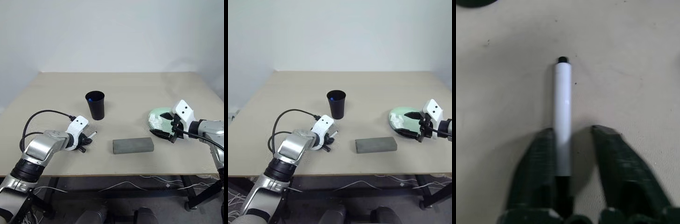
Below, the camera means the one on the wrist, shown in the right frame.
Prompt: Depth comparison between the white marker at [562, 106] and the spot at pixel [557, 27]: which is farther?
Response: spot at pixel [557, 27]

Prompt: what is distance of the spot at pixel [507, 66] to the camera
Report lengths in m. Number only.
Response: 0.117

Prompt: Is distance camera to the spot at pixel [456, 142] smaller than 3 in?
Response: No.

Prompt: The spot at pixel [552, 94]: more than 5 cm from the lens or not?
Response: Yes.

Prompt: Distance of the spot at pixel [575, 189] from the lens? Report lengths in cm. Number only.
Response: 9.5

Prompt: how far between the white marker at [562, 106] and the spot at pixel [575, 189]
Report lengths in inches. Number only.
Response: 1.8

